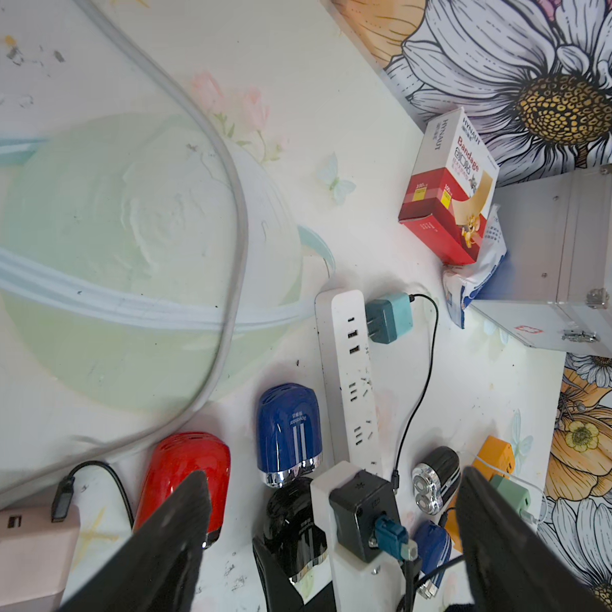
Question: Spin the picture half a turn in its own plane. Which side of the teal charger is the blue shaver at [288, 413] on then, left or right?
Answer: right

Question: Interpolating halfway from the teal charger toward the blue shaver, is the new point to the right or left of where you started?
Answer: left

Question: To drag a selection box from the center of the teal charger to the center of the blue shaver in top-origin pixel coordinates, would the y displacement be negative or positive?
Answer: positive

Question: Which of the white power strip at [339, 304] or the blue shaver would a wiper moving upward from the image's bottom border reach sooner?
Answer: the blue shaver

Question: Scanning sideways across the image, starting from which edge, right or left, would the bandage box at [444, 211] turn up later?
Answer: left

